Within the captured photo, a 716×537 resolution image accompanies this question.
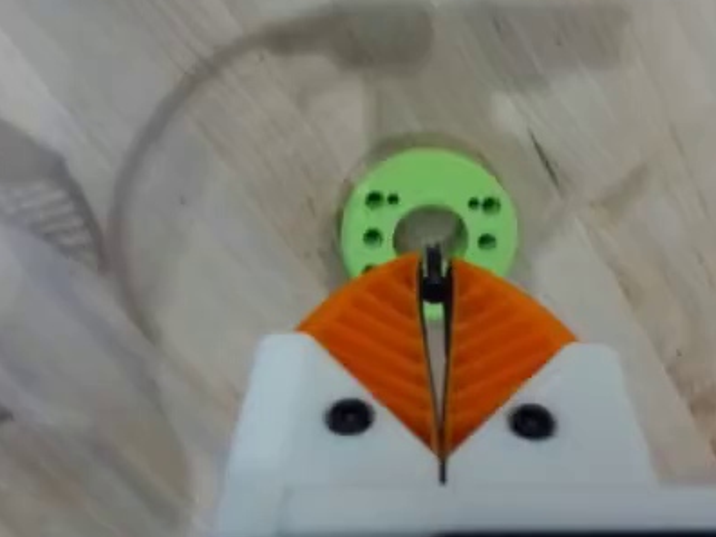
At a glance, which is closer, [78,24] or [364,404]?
[364,404]

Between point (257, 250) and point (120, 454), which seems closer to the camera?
point (257, 250)

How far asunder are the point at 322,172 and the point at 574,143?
13.0cm

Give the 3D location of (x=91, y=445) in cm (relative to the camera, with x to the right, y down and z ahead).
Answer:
(-14.6, 9.8, 38.6)

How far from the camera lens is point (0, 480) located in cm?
39.2

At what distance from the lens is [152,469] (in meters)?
0.39

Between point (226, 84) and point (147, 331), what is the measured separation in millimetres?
137

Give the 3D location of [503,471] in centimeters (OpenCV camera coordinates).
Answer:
(2.7, 3.8, 12.4)

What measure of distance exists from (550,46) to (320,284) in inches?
6.65

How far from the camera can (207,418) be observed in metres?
0.38

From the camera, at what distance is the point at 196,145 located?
329 mm

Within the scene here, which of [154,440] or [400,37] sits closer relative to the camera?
[400,37]

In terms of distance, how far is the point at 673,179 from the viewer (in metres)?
0.34

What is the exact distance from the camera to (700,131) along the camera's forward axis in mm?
330

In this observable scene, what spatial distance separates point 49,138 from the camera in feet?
1.07

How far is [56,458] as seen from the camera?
38.8 cm

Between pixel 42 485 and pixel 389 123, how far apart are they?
0.917 feet
